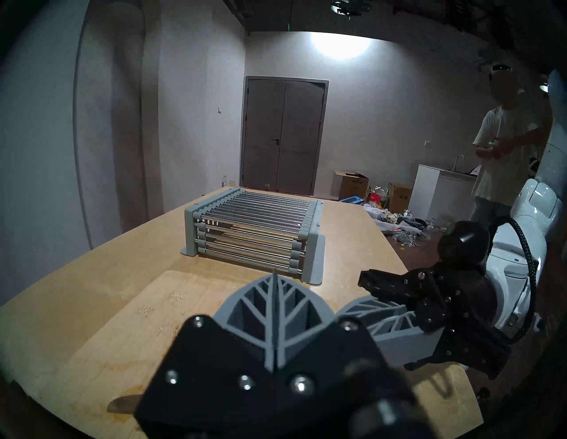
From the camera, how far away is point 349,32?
3438 millimetres

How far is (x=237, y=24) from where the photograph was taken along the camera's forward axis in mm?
3291

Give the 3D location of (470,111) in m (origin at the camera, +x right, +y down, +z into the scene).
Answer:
(3.673, -2.046, 3.372)

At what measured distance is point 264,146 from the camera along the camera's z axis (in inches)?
168.69

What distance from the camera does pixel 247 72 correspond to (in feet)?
13.005

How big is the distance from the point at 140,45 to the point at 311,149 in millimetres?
3214

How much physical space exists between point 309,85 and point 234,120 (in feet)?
5.031

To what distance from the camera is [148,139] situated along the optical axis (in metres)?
1.774

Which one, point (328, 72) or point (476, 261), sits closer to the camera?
point (476, 261)

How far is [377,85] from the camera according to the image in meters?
3.611

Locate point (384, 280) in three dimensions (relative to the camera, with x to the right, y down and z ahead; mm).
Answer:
(95, 56, 186)

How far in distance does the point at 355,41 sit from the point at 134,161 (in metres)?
4.184

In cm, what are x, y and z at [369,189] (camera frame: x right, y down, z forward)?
(175.5, -55.5, 407.3)

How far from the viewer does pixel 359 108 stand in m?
3.791

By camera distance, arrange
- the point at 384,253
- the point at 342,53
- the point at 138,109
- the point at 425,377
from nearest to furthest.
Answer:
the point at 425,377
the point at 384,253
the point at 138,109
the point at 342,53

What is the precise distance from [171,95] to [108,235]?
52.65 inches

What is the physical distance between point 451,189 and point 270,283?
4087mm

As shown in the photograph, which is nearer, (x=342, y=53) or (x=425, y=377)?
(x=425, y=377)

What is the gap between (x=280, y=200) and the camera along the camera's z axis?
508 millimetres

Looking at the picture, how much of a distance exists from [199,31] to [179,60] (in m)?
0.555

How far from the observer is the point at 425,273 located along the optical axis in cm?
16.1

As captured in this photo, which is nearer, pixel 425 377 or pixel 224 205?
pixel 425 377

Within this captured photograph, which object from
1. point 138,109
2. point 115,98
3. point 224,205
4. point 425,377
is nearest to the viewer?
point 425,377
